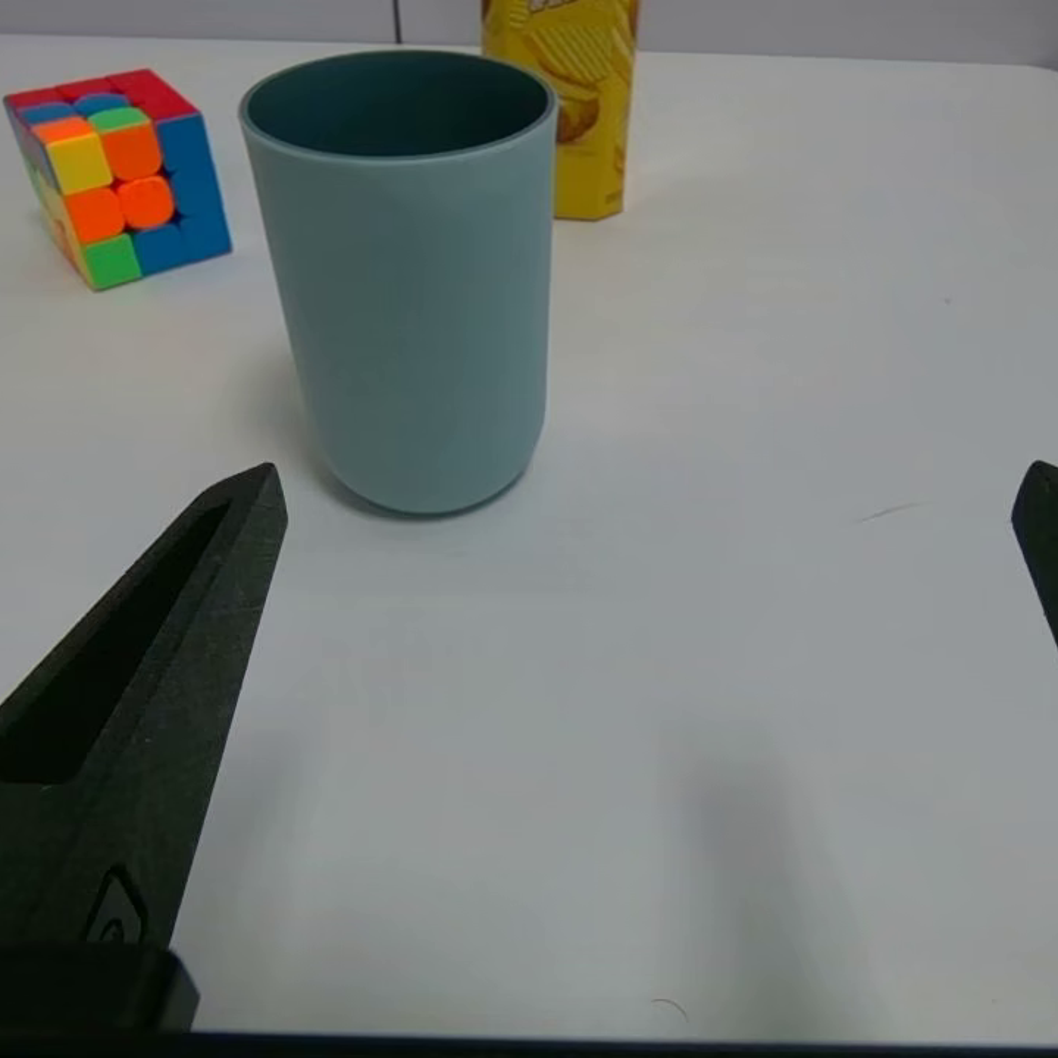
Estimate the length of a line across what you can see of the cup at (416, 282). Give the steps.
Physical size ≈ 6.5 cm
Opposite edges: (276, 277), (550, 288)
Apparent size = √((550 - 276)² + (288 - 277)²) = 274 px
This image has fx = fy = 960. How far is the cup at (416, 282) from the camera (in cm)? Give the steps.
Depth = focal length × physical size / apparent size = 960 × 6.5 / 274 = 22.8 cm
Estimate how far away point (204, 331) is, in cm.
33.6
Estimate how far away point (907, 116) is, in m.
0.503
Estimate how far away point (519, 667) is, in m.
0.231
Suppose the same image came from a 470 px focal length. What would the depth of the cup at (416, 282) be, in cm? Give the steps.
Depth = focal length × physical size / apparent size = 470 × 6.5 / 274 = 11.1 cm
